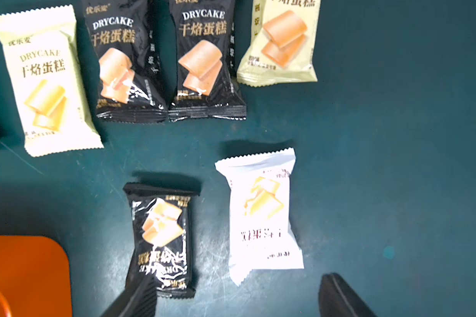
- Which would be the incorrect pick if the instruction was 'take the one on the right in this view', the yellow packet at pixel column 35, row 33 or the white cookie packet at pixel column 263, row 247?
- The yellow packet
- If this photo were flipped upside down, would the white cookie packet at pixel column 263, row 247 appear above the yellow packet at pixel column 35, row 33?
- Yes
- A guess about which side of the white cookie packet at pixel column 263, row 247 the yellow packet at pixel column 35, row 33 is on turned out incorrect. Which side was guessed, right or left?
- Right
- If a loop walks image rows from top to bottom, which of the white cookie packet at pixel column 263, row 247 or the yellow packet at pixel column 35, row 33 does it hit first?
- The yellow packet
